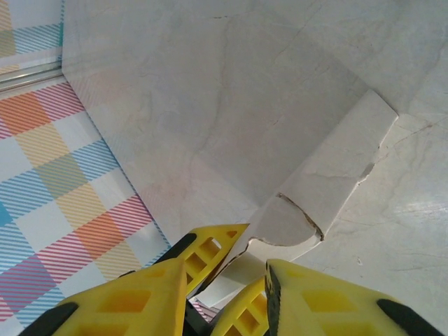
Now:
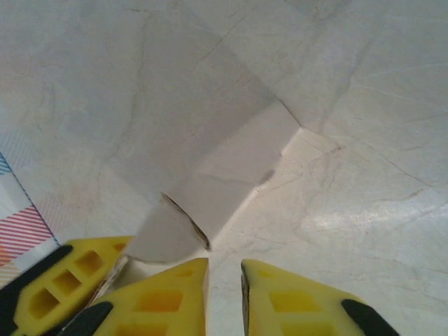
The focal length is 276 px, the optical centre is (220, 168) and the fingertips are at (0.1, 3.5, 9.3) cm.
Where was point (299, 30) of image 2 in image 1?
[379, 11]
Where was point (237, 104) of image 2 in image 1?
[317, 91]
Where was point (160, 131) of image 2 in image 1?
[243, 123]
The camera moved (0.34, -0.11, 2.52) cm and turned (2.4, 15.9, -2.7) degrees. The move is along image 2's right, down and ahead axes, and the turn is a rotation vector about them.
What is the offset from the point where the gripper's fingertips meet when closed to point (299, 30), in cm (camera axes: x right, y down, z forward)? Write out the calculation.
In image 1: (379, 11)
Lens distortion: small
Without the rotation = (379, 11) rotated by (-2.4, -15.9, 2.7) degrees = (293, 47)
Parallax in y = 47 - 30 = 17 px
Pixels from centre = 47 - 168 = -121 px
Depth = (focal length * move down - pixels from centre * move ahead) / parallax = (276 * (-0.11) - (-121) * 2.52) / 17 = (-30.36 - (-304.92)) / 17 = 274.56 / 17 = 16.2 cm
Right of the camera = (x - centre x) * depth / focal length = (299 - 220) * 16.2 / 276 = 4.6 cm
Down from the camera = (y - centre y) * depth / focal length = (30 - 168) * 16.2 / 276 = -8.1 cm
From the fingertips = (right, down, depth) - fingertips = (4.6, -8.1, 16.2) - (0.1, 3.5, 9.3) = (4.5, -11.6, 6.9) cm
Between the fingers? no
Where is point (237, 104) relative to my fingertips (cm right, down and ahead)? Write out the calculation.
In image 1: (317, 91)
Lens distortion: small
Without the rotation = (317, 91) rotated by (-2.4, -15.9, 2.7) degrees = (239, 110)
Parallax in y = 110 - 104 = 6 px, too small to triangulate
Depth by eye: about 21.7 cm
Right of the camera = (x - centre x) * depth / focal length = (237 - 220) * 21.7 / 276 = 1.3 cm
Down from the camera = (y - centre y) * depth / focal length = (104 - 168) * 21.7 / 276 = -5.0 cm
From the fingertips = (right, down, depth) - fingertips = (1.3, -5.0, 21.7) - (0.1, 3.5, 9.3) = (1.2, -8.5, 12.4) cm
Between the fingers? no
